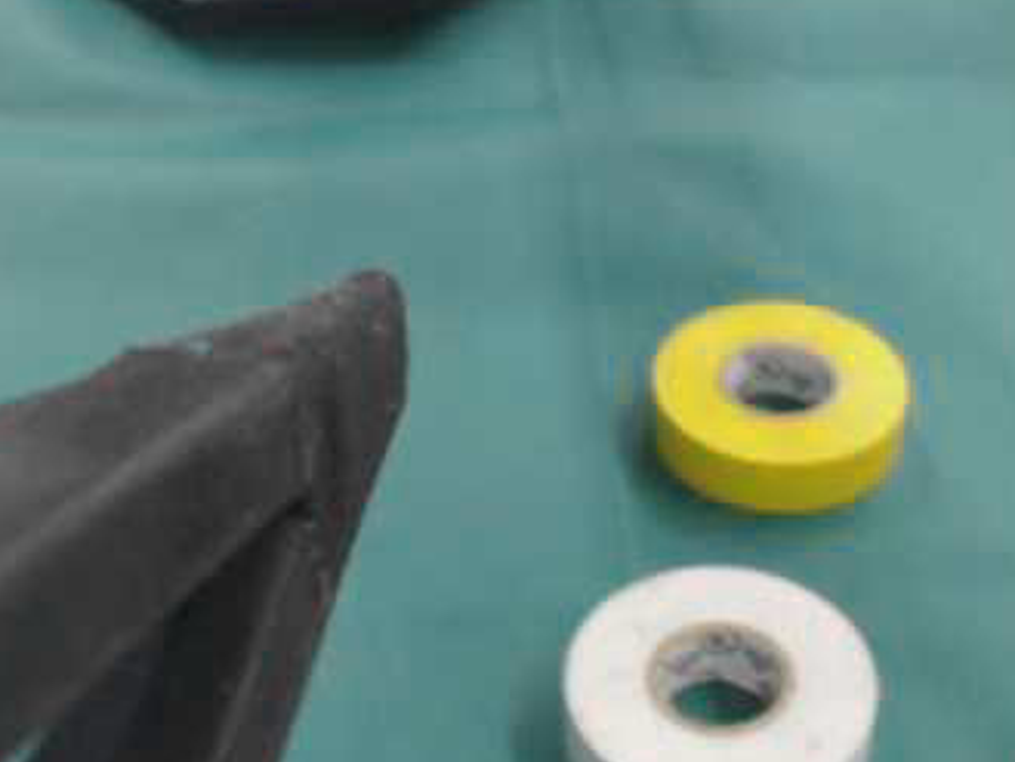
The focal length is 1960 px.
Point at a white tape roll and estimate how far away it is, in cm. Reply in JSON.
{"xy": [717, 686], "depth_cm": 49.9}
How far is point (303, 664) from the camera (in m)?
0.144
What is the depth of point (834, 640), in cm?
48.9
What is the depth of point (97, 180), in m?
0.656
